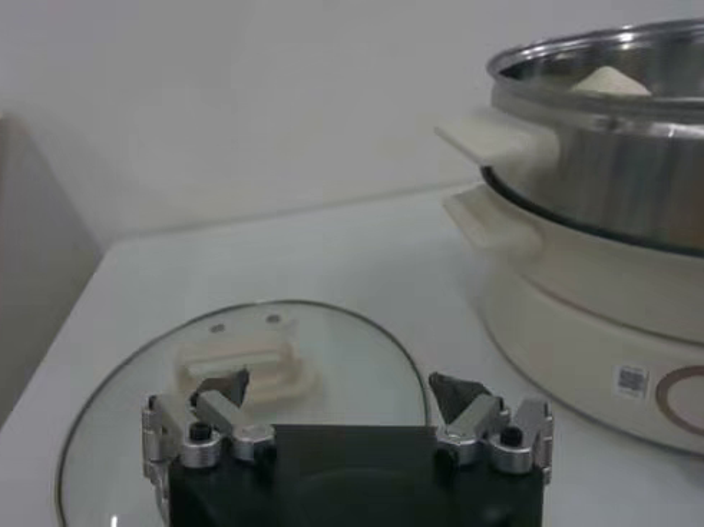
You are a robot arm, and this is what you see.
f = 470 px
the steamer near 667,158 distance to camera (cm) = 22
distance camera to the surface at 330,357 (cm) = 42
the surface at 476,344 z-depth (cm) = 42
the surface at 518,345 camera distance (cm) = 37
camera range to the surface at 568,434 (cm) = 33
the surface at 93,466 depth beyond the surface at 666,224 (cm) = 10
